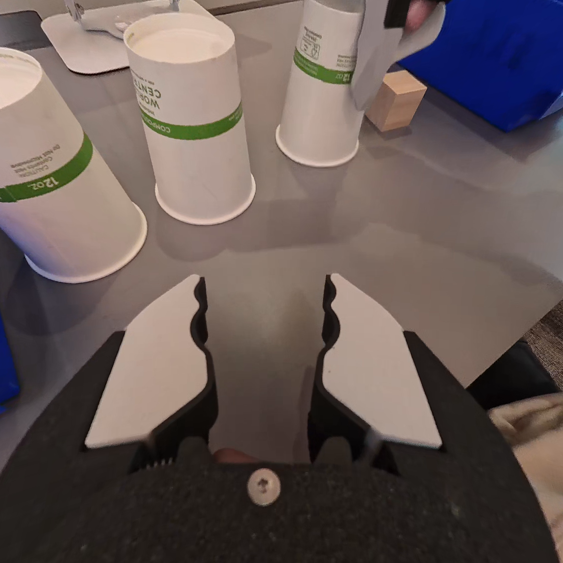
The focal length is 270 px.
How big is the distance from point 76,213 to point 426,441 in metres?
0.20

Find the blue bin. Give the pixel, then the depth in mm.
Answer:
[514,47], 304 mm

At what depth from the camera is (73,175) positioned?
15.1 cm

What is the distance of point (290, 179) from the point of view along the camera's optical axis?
0.896 ft

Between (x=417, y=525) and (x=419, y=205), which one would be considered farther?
(x=419, y=205)

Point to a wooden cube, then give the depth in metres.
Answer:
(396, 100), 0.300 metres

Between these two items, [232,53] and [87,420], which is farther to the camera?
[232,53]

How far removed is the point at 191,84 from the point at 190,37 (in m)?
0.03

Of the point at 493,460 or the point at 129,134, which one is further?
the point at 129,134

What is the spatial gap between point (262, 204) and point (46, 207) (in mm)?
157

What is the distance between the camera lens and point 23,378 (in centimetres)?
15.8

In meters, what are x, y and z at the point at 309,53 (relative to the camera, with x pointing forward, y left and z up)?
(0.223, -0.021, 0.174)

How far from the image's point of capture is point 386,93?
0.30 metres

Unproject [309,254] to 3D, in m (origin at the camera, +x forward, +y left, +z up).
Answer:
(0.229, -0.023, 0.021)

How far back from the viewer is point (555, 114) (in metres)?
0.38

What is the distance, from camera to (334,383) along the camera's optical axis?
2.84 inches

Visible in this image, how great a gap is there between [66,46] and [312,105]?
1.145 feet

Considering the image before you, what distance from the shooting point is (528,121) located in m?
0.33

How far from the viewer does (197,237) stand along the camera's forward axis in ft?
0.74
